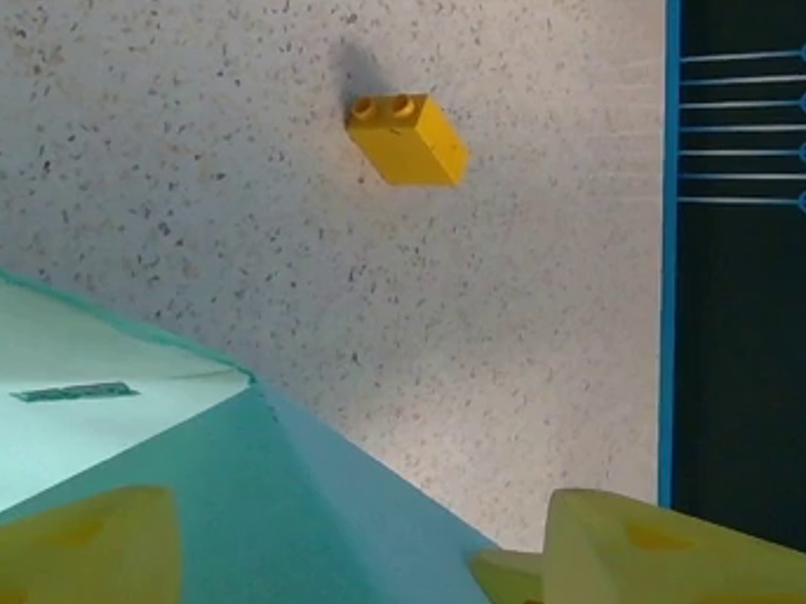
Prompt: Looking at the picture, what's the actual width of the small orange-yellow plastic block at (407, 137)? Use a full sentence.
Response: The real width of the small orange-yellow plastic block at (407, 137) is roughly 4.0 centimetres.

